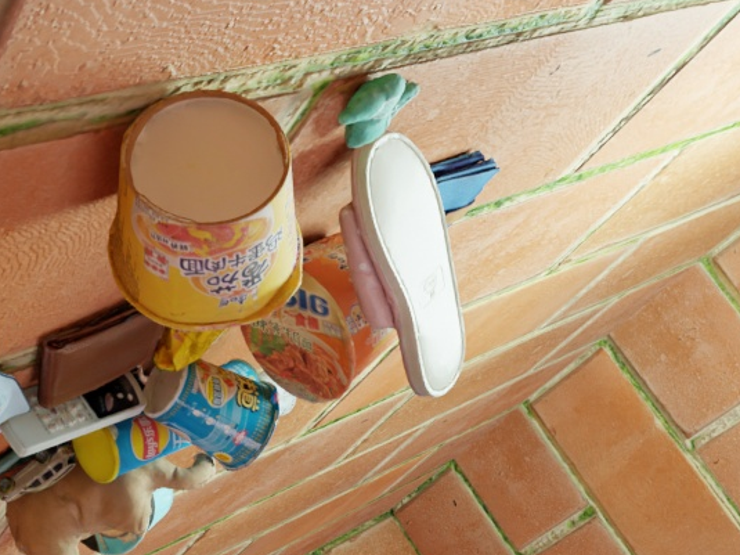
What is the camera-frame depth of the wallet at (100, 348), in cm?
112.4
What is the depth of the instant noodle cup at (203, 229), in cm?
84.7
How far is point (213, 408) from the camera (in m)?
1.194
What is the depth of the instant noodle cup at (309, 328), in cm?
122.6
